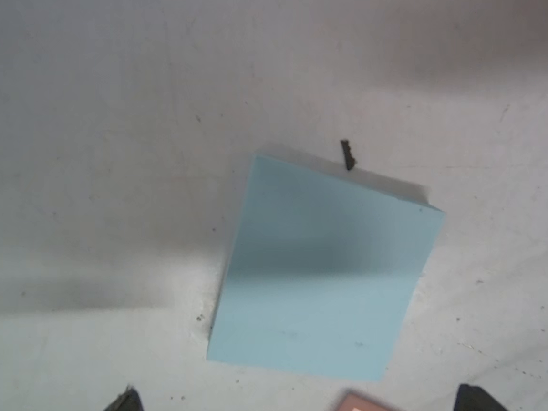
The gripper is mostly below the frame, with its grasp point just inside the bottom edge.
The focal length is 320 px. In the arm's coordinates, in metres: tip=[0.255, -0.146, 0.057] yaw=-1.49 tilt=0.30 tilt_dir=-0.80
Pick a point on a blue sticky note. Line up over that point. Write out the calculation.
Blue sticky note: pixel (333, 245)
Spot straight below the gripper: (272, 327)
Offset right in the picture ~ 0.026 m
Offset up in the picture ~ 0.031 m
Picture right, in the arm's axes = (cos(yaw), sin(yaw)) = (cos(-1.49), sin(-1.49)) = (0.081, -0.997)
Picture up, in the arm's axes = (-sin(yaw), cos(yaw)) = (0.997, 0.081)
Move = offset right * picture right + offset up * picture up = 0.026 * (0.081, -0.997) + 0.031 * (0.997, 0.081) = (0.033, -0.023) m
Target = tip + move = (0.255, -0.146) + (0.033, -0.023) = (0.288, -0.169) m
Distance to move = sqrt(0.033**2 + (-0.023)**2) = 0.040 m
Already lined up (within 0.02 m)? 0.040 >= 0.02, so no
